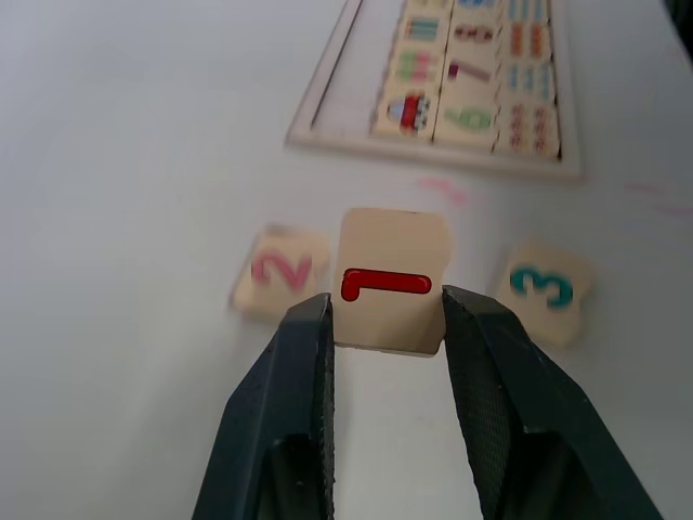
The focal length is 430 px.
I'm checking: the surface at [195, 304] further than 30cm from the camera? no
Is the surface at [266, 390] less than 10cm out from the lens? yes
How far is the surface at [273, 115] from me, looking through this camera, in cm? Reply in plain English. The surface at [273, 115] appears at a camera distance of 20.8cm.
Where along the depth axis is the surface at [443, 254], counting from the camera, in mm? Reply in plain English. The camera is separated from the surface at [443, 254] by 101mm.
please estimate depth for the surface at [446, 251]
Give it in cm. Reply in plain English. Along the camera's viewing axis, the surface at [446, 251] is 10.2cm out.
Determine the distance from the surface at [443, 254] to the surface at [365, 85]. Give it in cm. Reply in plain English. The 3D distance between the surface at [443, 254] and the surface at [365, 85] comes to 14.5cm.
